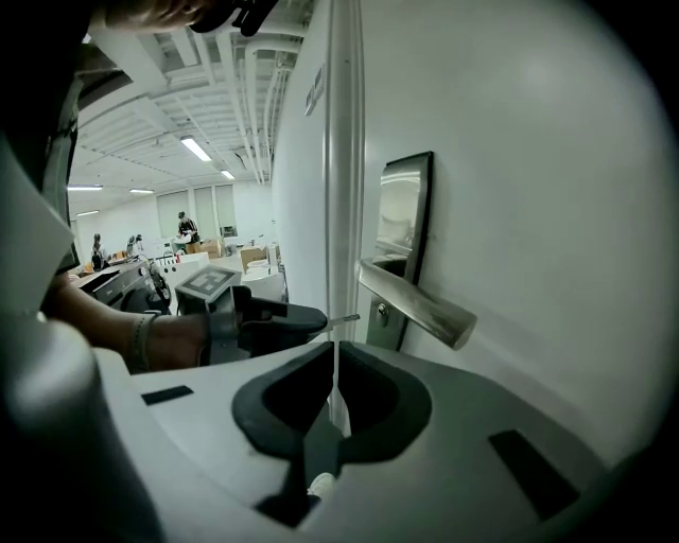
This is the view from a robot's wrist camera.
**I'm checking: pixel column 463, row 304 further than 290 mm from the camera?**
No

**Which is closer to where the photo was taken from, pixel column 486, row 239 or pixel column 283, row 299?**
Pixel column 486, row 239

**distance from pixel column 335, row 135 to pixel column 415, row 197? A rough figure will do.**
~225 mm

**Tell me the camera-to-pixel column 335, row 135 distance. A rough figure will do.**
~259 mm

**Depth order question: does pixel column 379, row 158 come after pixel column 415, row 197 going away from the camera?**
Yes

